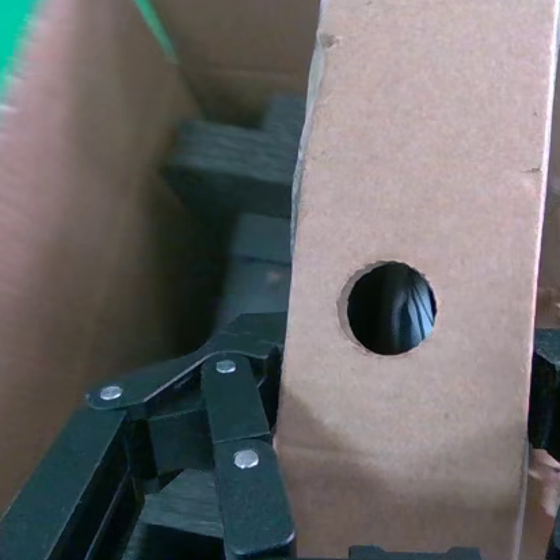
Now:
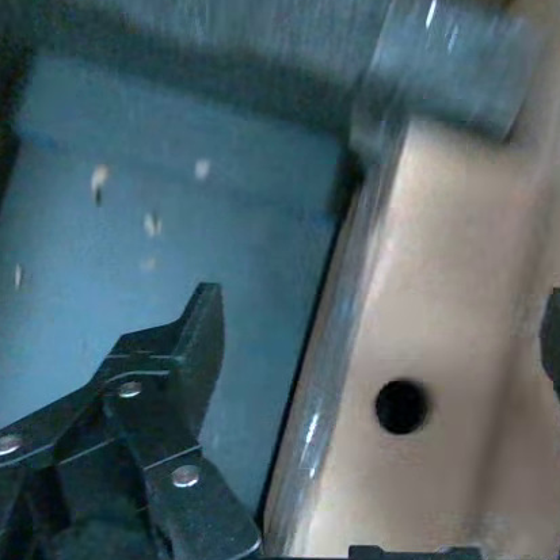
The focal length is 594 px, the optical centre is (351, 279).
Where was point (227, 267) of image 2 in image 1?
hidden
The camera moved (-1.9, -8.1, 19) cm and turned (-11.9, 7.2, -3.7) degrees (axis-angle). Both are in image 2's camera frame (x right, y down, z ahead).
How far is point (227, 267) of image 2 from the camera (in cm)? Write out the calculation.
Match in image 1: hidden, so can't triangulate
Depth by eye ≈ 30.1 cm
